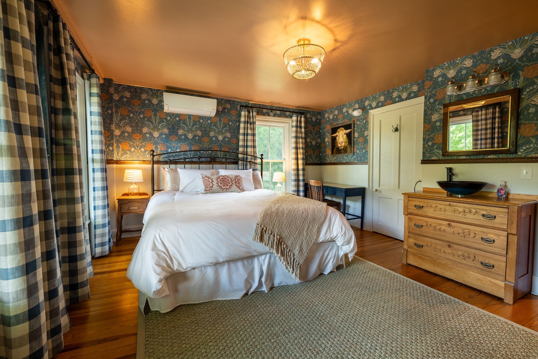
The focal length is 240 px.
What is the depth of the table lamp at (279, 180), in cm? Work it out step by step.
Edge pixels: (280, 171), (278, 191)
True size ~ 37.9 cm
Size in pixels = sqrt((280 - 278)**2 + (191 - 171)**2) = 20 px
Depth = focal length * true size / size in pixels = 240 * 37.9 / 20 = 454.8 cm
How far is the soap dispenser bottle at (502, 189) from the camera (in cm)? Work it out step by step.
Edge pixels: (502, 180), (501, 198)
True size ~ 16.9 cm
Size in pixels = sqrt((502 - 501)**2 + (198 - 180)**2) = 18 px
Depth = focal length * true size / size in pixels = 240 * 16.9 / 18 = 225.3 cm
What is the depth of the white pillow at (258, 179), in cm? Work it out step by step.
Edge pixels: (256, 170), (258, 189)
True size ~ 31.5 cm
Size in pixels = sqrt((258 - 256)**2 + (189 - 170)**2) = 19 px
Depth = focal length * true size / size in pixels = 240 * 31.5 / 19 = 397.9 cm
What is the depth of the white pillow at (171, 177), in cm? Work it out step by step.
Edge pixels: (169, 168), (169, 190)
True size ~ 34.2 cm
Size in pixels = 190 - 168 = 22 px
Depth = focal length * true size / size in pixels = 240 * 34.2 / 22 = 373.1 cm
